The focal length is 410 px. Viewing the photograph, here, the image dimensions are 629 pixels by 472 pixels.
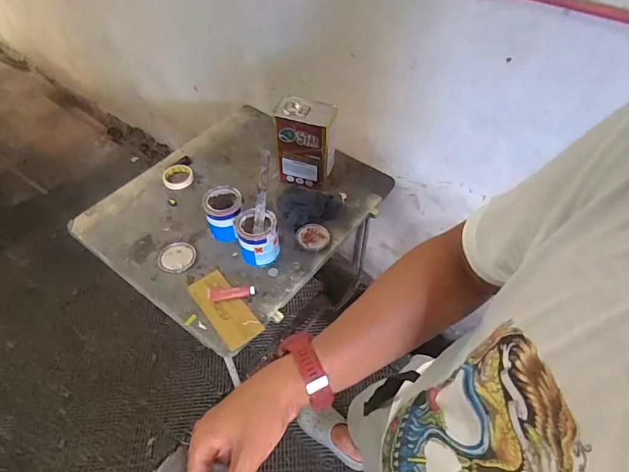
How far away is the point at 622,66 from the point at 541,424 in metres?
0.768

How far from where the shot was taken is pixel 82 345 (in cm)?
164.1

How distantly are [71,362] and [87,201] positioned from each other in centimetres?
88.8

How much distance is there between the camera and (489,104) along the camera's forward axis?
100.9cm

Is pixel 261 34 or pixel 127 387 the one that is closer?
pixel 261 34

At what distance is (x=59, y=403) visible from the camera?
4.902 ft

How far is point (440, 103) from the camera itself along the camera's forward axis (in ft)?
3.648

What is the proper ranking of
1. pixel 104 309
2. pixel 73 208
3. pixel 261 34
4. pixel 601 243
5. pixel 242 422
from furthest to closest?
pixel 73 208, pixel 104 309, pixel 261 34, pixel 242 422, pixel 601 243

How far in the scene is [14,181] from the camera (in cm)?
208.9

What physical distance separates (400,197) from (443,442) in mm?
1057

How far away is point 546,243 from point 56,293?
197.5 centimetres

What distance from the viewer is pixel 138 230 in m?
1.187

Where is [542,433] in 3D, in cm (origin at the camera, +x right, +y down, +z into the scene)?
(14.3, 12.4, 25.9)

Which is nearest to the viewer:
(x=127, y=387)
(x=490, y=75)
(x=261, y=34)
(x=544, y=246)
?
(x=544, y=246)

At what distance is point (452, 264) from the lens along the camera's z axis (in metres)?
0.422

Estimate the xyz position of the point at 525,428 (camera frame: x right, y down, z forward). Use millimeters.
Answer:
(140, 127, 272)

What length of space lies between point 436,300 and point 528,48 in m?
0.670

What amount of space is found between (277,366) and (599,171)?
0.314 metres

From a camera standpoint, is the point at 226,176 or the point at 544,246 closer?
the point at 544,246

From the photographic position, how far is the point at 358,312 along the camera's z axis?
43.8 centimetres

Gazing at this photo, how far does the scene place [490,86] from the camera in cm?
98.2

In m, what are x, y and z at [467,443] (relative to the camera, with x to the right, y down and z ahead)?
(0.128, 0.173, 0.343)
